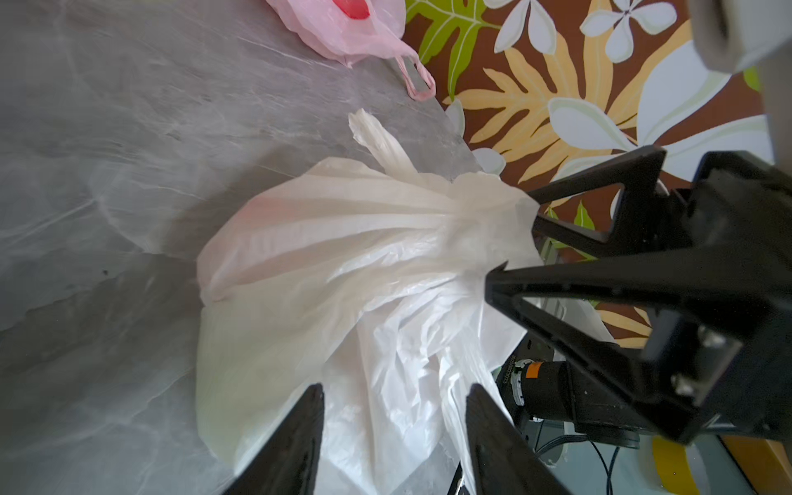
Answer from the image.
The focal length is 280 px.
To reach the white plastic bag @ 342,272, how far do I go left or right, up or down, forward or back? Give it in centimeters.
Left by 2.6 cm, then up by 1.3 cm, then forward by 5.7 cm.
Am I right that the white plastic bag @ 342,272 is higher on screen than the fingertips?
Yes.
